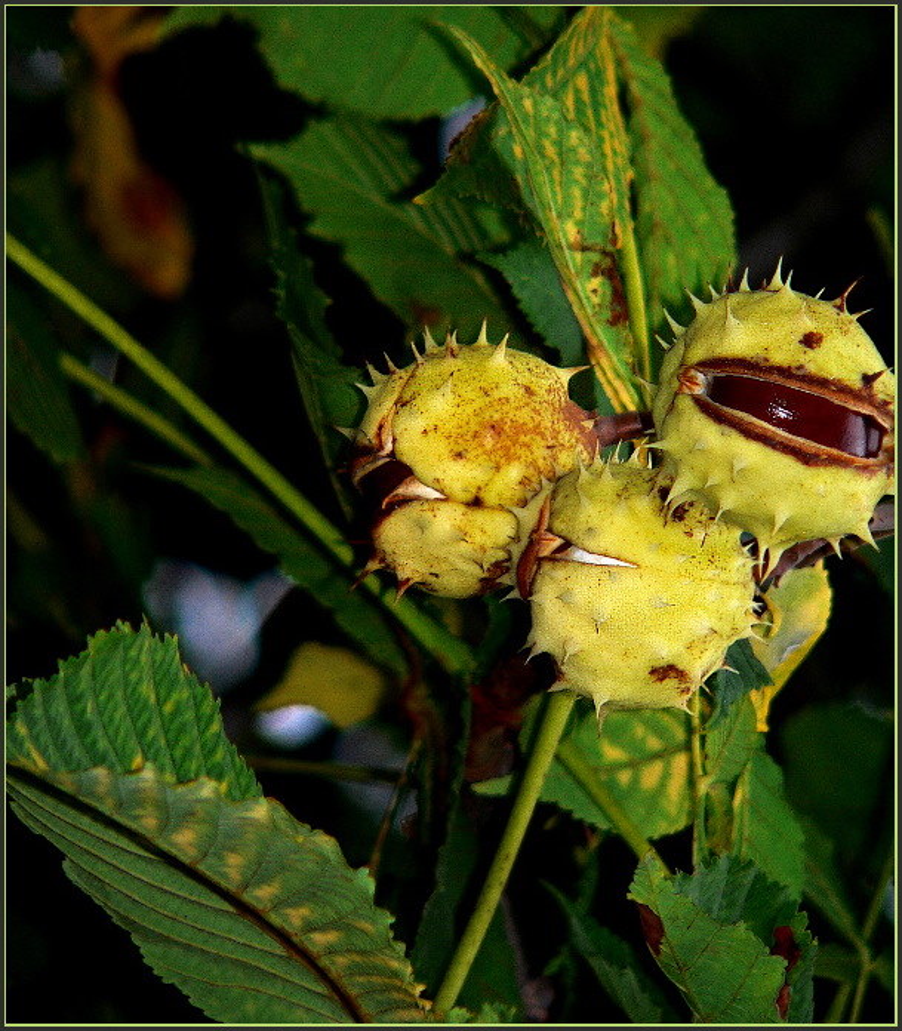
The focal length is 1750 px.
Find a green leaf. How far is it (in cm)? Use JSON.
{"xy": [197, 845], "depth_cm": 33.6}
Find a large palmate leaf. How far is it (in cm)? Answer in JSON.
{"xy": [602, 184], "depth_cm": 40.9}
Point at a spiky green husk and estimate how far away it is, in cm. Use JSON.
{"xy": [751, 462], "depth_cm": 34.6}
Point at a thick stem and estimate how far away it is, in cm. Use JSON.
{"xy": [246, 456], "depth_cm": 45.0}
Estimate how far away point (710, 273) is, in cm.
45.0
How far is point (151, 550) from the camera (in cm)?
59.7
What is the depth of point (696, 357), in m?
0.357
